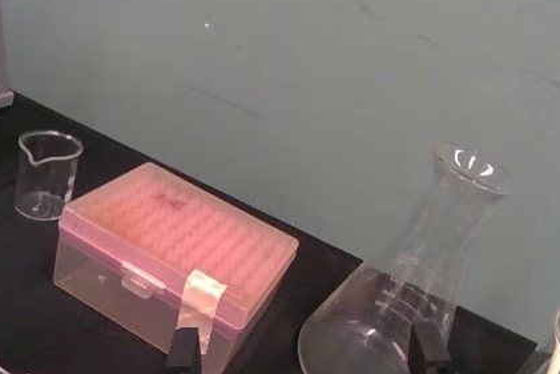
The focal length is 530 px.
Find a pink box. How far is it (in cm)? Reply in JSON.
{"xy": [177, 252], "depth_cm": 28.4}
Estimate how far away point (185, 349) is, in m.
0.161
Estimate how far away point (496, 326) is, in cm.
40.3
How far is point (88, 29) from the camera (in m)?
0.745
